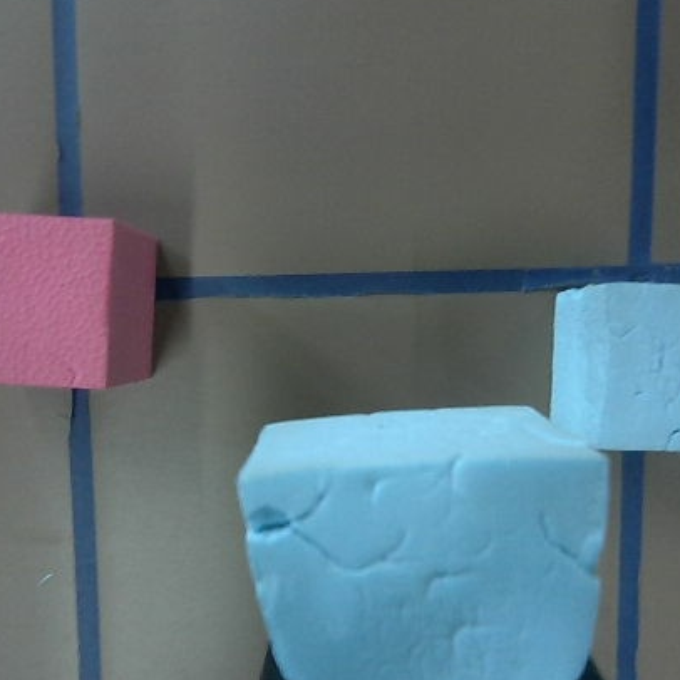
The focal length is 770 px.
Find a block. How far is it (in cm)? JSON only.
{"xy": [426, 541], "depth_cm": 12.8}
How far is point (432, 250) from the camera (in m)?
0.331
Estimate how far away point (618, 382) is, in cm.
27.9
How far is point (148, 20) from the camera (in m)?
0.323
